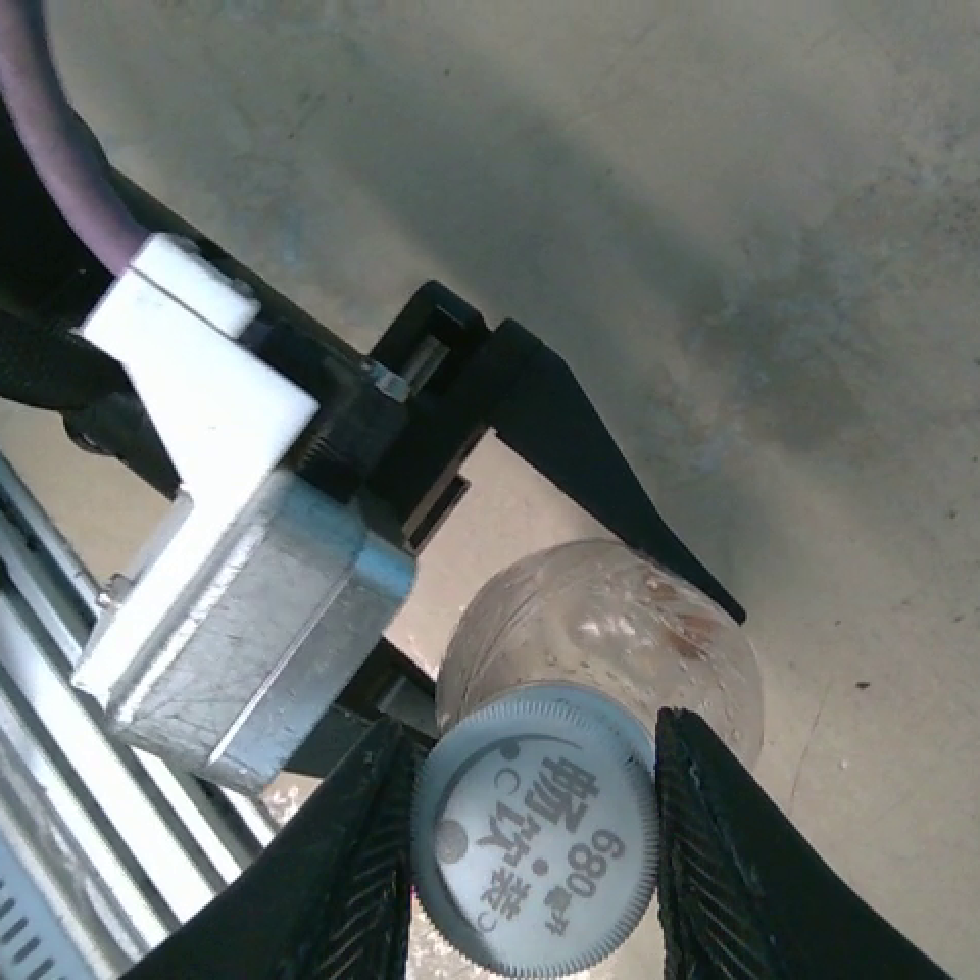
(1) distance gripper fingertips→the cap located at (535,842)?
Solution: 17mm, roughly.
